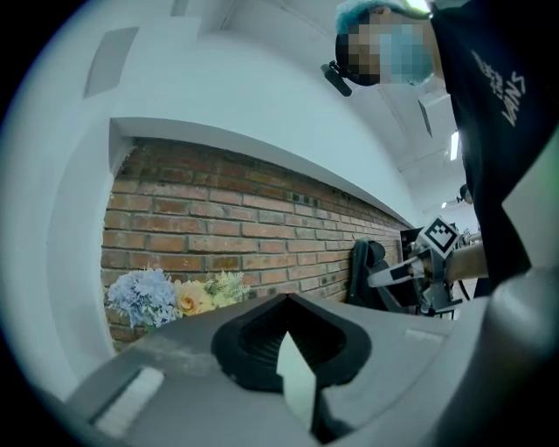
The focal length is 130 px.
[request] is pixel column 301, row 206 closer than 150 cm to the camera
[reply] yes
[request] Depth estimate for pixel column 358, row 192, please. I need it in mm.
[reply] ~780 mm
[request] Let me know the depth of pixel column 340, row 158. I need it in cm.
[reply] ~63.2 cm
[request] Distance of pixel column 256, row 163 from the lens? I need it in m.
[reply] ~0.529 m
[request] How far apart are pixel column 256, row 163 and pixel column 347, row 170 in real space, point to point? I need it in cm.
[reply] ~48.1 cm
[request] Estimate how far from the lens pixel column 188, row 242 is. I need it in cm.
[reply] ~35.3 cm
